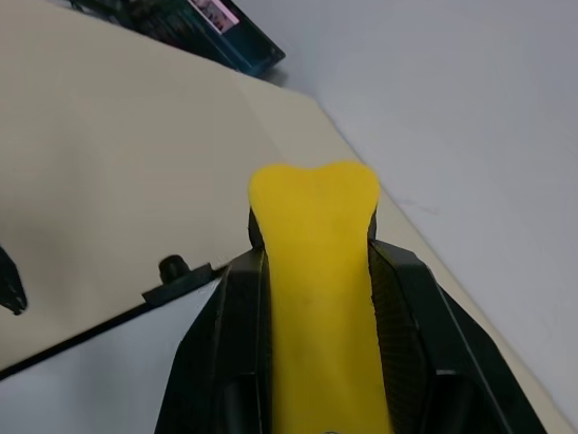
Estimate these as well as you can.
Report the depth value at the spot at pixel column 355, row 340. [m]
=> 0.086 m.
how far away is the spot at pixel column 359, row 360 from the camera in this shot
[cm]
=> 8.5 cm.
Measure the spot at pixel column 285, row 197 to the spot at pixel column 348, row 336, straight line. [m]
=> 0.035 m.
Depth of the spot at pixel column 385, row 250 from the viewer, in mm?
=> 90 mm.
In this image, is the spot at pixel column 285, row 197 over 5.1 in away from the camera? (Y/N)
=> N.
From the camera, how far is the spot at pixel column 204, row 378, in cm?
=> 6.1 cm.
